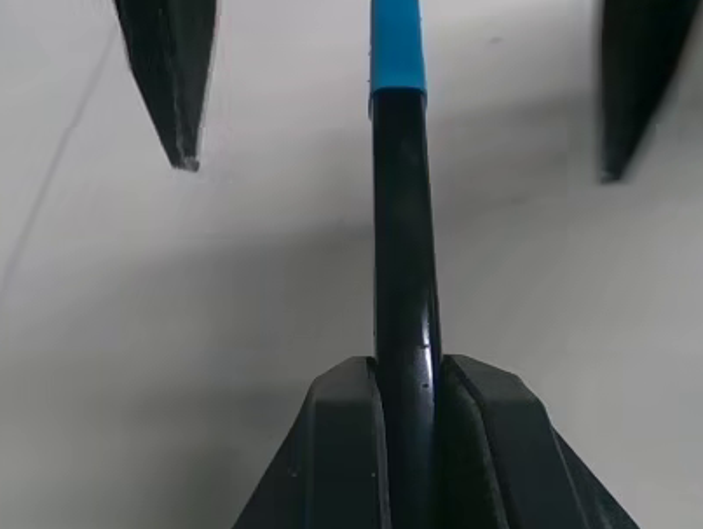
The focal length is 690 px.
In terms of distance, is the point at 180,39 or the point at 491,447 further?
the point at 180,39

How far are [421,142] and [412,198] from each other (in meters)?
0.013

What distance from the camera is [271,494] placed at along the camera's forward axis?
68mm

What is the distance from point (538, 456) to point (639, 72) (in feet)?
0.196

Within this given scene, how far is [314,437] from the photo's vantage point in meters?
0.071

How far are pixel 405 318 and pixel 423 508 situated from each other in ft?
0.088

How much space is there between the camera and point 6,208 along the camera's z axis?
0.966 ft

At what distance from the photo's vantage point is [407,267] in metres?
0.101

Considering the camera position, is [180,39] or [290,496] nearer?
[290,496]

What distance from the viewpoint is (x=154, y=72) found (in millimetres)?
108

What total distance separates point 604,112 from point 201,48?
6.6 cm

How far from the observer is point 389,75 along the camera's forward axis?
12.4 cm

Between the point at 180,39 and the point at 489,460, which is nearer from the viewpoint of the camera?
the point at 489,460

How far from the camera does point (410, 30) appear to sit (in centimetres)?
13.1

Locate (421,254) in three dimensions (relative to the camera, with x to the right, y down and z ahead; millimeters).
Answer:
(10, -1, 102)

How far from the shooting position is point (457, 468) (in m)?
0.077

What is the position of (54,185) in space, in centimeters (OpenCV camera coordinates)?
(-12.6, -3.3, 29.5)

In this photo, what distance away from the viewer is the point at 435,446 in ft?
0.274

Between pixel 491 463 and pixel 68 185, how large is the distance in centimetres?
26.6

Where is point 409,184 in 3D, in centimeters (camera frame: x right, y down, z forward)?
(0.9, -1.2, 11.0)

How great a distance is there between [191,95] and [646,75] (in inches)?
2.67
